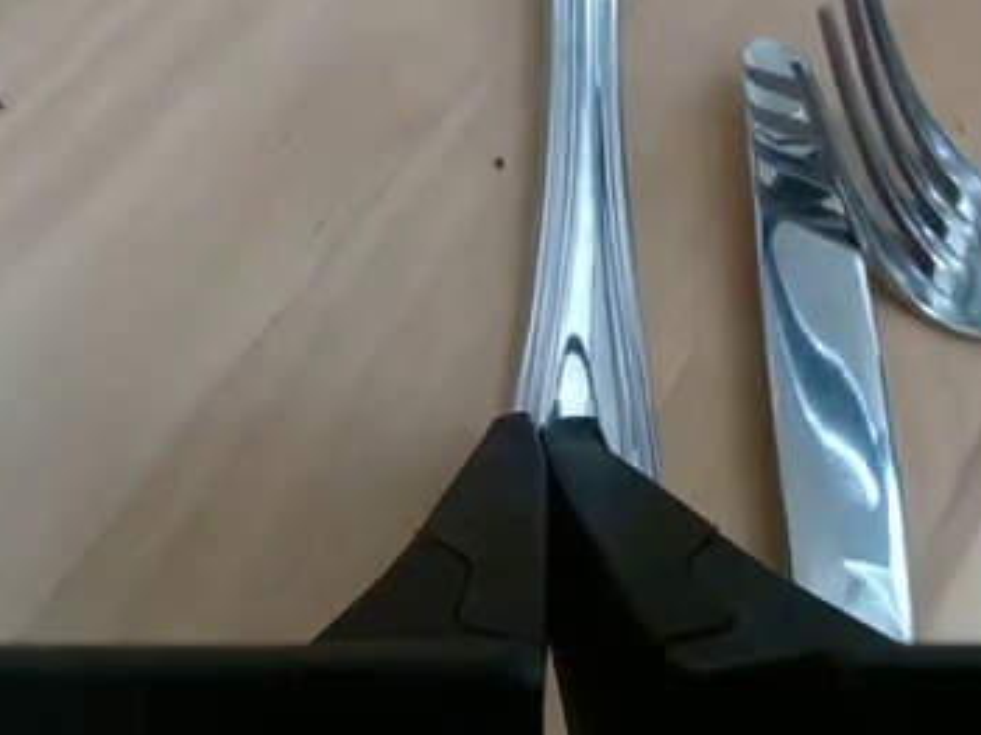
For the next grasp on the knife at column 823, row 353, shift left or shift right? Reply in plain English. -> To bring the tool in line with the knife at column 823, row 353, nudge it right.
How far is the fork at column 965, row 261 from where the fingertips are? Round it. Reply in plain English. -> Distance from the claw tips to the fork at column 965, row 261 is estimated at 6 centimeters.
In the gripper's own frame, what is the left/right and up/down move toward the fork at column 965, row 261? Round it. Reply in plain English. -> The alignment correction needed for the fork at column 965, row 261 in gripper coordinates is 6 centimeters right and 2 centimeters up.
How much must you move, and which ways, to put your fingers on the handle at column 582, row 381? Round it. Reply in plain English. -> Your fingertips get to the handle at column 582, row 381 if you move the hand 1 centimeter right, 1 centimeter up and 0 centimeters back.
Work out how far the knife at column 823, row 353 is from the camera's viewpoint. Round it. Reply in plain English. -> The camera sees the knife at column 823, row 353 at a depth of 11 centimeters.
